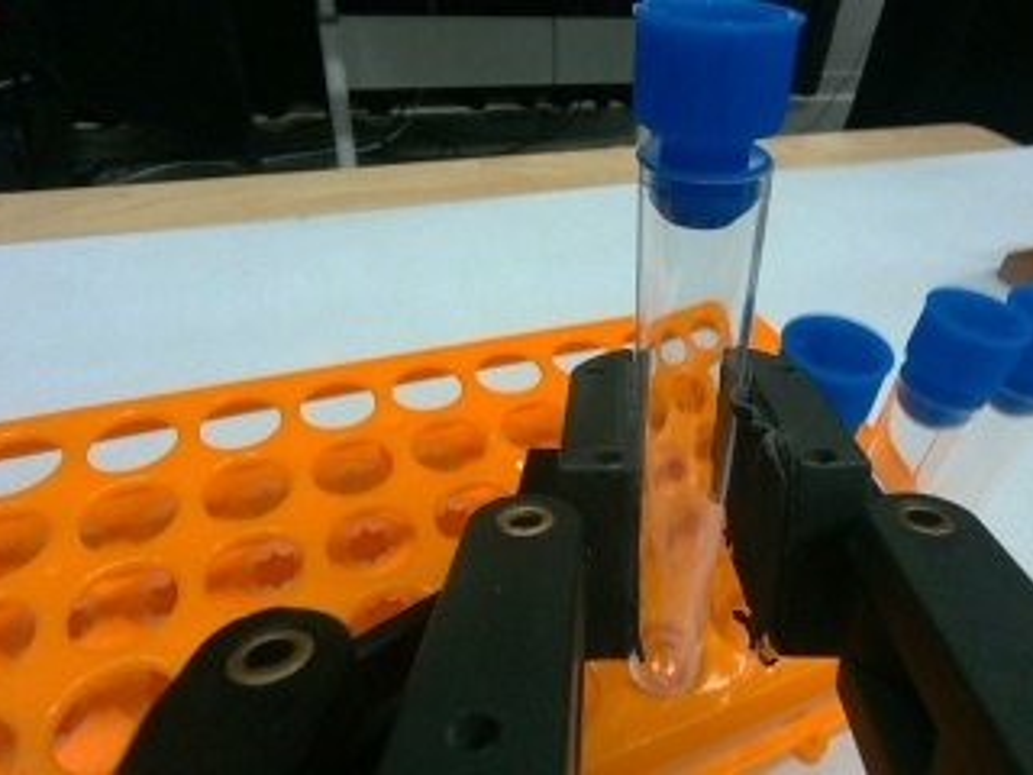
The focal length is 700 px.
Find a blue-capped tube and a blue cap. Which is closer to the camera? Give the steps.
Blue-capped tube: pixel (715, 43), depth ≈ 5.7 cm
Blue cap: pixel (970, 337), depth ≈ 10.4 cm
Compare the depths: 5.7 < 10.4
Closer: blue-capped tube
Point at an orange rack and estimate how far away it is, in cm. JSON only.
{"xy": [143, 518], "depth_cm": 15.1}
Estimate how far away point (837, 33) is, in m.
2.52
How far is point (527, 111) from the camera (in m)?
2.20
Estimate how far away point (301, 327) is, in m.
0.28
